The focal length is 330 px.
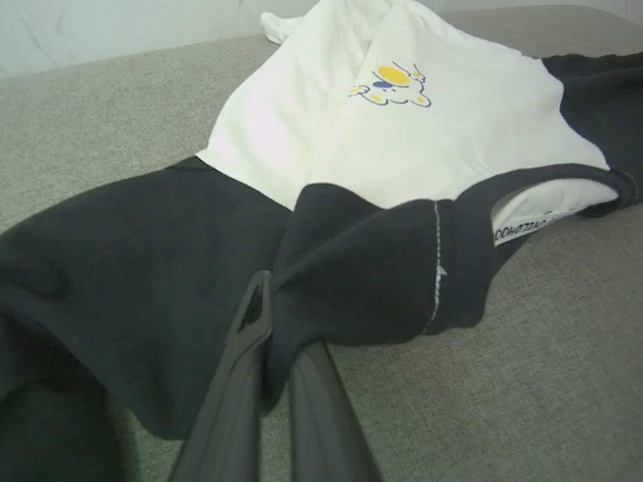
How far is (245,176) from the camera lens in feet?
0.601

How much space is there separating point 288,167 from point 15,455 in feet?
0.531

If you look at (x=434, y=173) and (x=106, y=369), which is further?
(x=434, y=173)

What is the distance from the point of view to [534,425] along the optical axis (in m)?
0.151

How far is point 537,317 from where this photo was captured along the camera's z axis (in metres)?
0.172

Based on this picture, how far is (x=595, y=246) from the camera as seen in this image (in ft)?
0.646

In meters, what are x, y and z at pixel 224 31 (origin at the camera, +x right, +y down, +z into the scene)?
(-0.137, -0.296, 0.447)

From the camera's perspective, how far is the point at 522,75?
0.932 feet

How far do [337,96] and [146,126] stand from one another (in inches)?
5.28

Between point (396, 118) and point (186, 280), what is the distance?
6.42 inches

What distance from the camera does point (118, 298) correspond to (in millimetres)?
134

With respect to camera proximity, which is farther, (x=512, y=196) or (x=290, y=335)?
(x=512, y=196)

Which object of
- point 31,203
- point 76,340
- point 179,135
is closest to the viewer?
point 76,340

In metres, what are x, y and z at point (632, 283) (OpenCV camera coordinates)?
(0.167, 0.023, 0.190)

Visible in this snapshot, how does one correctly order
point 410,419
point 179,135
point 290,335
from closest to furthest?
point 290,335 < point 410,419 < point 179,135

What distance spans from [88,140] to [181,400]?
0.603 ft

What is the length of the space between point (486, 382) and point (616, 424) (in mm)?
63

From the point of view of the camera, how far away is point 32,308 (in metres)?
0.112

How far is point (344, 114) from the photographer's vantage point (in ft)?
0.696

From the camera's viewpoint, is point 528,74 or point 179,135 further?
point 528,74

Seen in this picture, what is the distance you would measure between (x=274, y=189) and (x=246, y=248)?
0.039m

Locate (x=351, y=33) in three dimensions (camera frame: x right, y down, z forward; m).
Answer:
(0.025, -0.167, 0.266)

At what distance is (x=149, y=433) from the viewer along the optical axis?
126 mm
